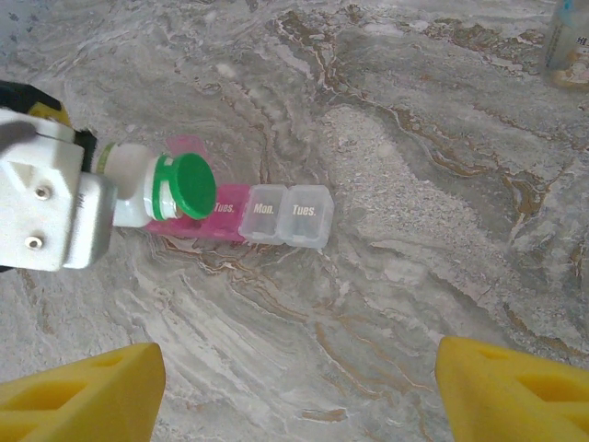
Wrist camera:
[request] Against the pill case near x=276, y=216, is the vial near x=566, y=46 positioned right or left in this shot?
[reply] Right.
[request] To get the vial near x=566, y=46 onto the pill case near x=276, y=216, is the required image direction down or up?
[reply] Down.
